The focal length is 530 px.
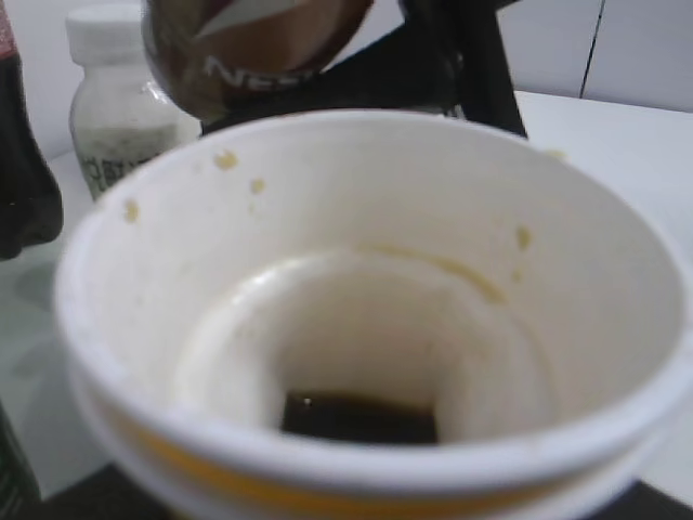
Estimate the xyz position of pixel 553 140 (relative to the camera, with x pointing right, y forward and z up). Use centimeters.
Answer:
(18.7, 48.3, 9.1)

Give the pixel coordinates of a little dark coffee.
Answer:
(360, 416)

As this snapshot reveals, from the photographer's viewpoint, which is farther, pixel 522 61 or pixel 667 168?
pixel 522 61

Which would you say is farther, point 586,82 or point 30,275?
point 586,82

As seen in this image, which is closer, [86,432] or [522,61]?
[86,432]

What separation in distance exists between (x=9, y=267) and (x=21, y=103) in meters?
0.095

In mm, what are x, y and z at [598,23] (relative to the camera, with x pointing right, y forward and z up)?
(259, 553, 225)

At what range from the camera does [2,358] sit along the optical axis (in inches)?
9.53

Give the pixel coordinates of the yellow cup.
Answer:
(357, 314)

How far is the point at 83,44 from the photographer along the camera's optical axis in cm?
22.0

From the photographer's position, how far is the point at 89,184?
24.5 centimetres

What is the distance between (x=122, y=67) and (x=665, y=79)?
53.9 cm

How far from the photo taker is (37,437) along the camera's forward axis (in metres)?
0.209

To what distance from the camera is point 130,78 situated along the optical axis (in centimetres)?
23.1

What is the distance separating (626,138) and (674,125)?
0.071 m

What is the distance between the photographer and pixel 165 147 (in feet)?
0.773

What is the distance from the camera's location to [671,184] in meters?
0.416

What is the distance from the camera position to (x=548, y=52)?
0.583 metres

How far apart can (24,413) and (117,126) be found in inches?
4.87
